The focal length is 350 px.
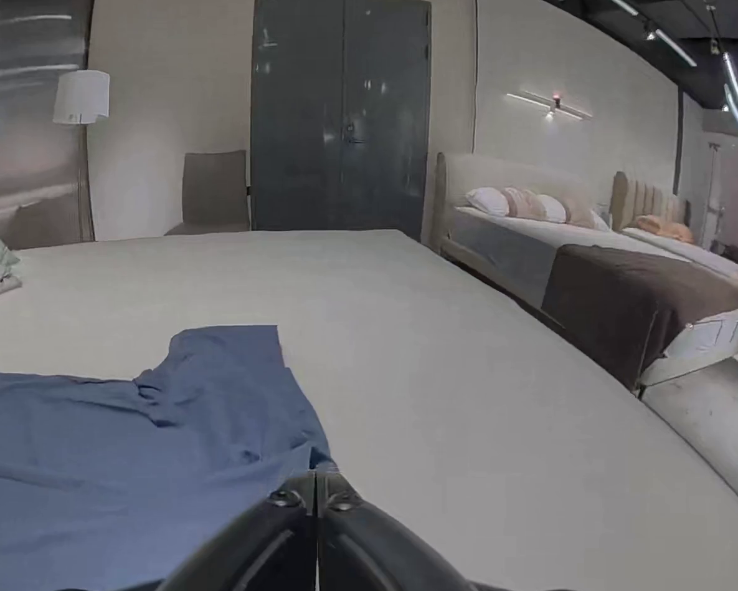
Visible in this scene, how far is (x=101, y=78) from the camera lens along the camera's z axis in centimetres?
144.4

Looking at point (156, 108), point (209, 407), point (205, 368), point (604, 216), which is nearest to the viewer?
point (209, 407)

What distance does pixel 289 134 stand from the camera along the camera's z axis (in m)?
2.52

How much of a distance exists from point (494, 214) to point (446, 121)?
95.8cm

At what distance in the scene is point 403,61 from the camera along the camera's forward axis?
8.284 feet

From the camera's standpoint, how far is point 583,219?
107.95 inches

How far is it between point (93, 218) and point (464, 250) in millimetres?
2914

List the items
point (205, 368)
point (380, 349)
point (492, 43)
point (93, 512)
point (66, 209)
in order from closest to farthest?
1. point (93, 512)
2. point (205, 368)
3. point (380, 349)
4. point (66, 209)
5. point (492, 43)

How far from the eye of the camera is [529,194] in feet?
8.77

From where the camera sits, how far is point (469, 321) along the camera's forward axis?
0.60 metres

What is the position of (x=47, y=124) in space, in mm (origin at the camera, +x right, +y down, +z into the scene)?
(-2056, -1200, 1488)

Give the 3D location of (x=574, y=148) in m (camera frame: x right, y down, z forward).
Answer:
(2.159, -1.531, 3.132)

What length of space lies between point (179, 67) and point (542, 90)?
125.93 inches

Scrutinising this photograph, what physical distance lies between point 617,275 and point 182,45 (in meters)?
3.11

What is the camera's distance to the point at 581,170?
3241mm

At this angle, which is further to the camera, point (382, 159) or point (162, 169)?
point (382, 159)

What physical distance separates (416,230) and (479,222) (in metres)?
0.77

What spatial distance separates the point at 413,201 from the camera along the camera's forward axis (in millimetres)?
2979

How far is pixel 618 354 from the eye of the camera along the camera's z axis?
119.7 centimetres

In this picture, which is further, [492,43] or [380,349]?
[492,43]

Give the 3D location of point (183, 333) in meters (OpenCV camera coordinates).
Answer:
(-0.247, 0.048, 0.428)

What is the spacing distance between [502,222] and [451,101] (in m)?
1.32

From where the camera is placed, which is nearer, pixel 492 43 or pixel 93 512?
pixel 93 512
